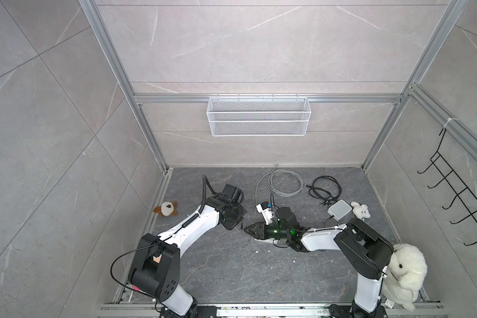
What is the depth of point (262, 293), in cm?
80.5
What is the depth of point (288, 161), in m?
1.25
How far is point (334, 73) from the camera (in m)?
0.88
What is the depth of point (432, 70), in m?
0.83
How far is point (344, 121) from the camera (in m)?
1.05
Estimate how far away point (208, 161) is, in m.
1.25
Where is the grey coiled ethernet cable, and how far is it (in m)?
(283, 182), 1.161 m
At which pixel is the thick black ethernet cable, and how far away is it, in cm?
(326, 188), 113.1 cm
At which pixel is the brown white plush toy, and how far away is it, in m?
(167, 208), 1.013 m
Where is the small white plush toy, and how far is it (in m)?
(361, 211), 1.003 m
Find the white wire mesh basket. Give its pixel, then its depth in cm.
(224, 111), 94.2 cm
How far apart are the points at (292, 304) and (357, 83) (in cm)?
93.7
